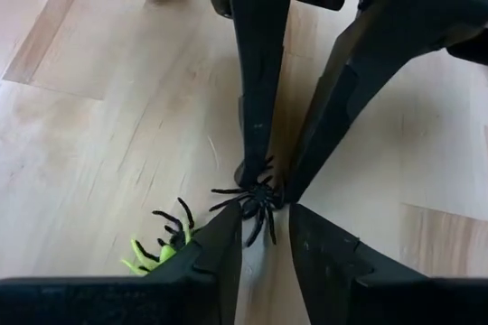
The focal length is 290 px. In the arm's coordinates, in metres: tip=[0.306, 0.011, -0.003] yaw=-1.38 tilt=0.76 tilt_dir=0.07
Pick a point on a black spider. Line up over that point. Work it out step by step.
Black spider: at (255, 201)
Where the gripper would land: (265, 218)
Offset right in the picture ≈ -0.004 m
Offset up in the picture ≈ 0.006 m
Picture right, in the arm's axes = (cos(yaw), sin(yaw)) = (cos(-1.38), sin(-1.38)) = (0.190, -0.982)
Picture up, in the arm's axes = (-sin(yaw), cos(yaw)) = (0.982, 0.190)
Move = offset right × picture right + offset up × picture up = -0.004 × (0.190, -0.982) + 0.006 × (0.982, 0.190) = (0.005, 0.005) m
Goal = tip + move = (0.306, 0.011) + (0.005, 0.005) = (0.311, 0.016) m
Length of the move = √(0.005² + 0.005²) = 0.007 m
Lined up before moving (within 0.02 m)? 0.007 < 0.02, so yes
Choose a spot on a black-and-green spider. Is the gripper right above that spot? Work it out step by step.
Black-and-green spider: at (161, 242)
Where the gripper would land: (265, 218)
Offset right in the picture ≈ -0.039 m
Offset up in the picture ≈ -0.010 m
Picture right, in the arm's axes = (cos(yaw), sin(yaw)) = (cos(-1.38), sin(-1.38)) = (0.190, -0.982)
Picture up, in the arm's axes = (-sin(yaw), cos(yaw)) = (0.982, 0.190)
Move = offset right × picture right + offset up × picture up = -0.039 × (0.190, -0.982) + (-0.010) × (0.982, 0.190) = (-0.017, 0.036) m
Goal = tip + move = (0.306, 0.011) + (-0.017, 0.036) = (0.289, 0.047) m
Length of the move = √((-0.017)² + 0.036²) = 0.040 m
Lined up (within 0.02 m)? 0.040 ≥ 0.02, so no
